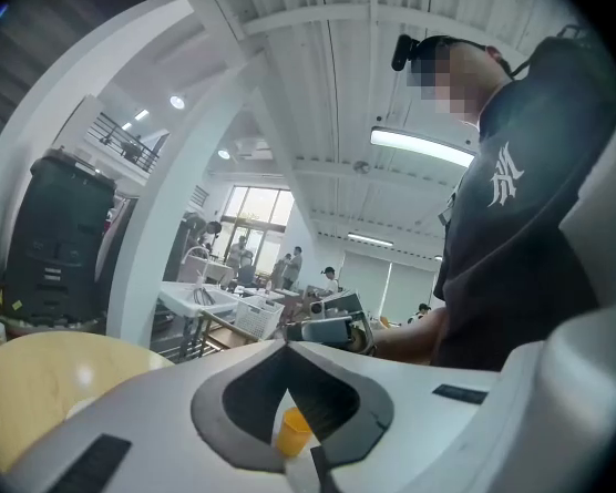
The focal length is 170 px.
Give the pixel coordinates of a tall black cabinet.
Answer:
(55, 249)

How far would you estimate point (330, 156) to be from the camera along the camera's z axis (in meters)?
2.211

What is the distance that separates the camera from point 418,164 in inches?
71.75

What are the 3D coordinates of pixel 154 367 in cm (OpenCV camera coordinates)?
(-40.5, 32.4, 27.4)

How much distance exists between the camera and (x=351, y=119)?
1.536 metres

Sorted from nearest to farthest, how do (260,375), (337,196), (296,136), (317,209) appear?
(260,375), (296,136), (337,196), (317,209)

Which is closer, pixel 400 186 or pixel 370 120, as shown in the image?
pixel 370 120

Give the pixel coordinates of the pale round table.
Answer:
(37, 387)

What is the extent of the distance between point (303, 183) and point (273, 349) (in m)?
2.901

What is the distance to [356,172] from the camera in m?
2.313

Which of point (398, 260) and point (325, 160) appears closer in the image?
point (325, 160)

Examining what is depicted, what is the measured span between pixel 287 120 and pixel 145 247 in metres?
1.789

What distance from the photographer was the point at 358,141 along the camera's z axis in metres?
1.810

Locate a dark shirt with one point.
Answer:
[523, 227]

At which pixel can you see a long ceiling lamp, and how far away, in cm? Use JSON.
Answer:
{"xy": [429, 147], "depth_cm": 116.9}

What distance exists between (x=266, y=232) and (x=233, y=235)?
0.965 meters

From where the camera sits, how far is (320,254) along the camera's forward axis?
4.278 meters

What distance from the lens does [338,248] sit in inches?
168.92

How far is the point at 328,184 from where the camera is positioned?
2.718 m

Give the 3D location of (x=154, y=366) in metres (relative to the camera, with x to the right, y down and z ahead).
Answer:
(-0.409, 0.324, 0.278)

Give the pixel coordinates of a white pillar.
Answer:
(163, 238)

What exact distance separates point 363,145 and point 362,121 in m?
0.351
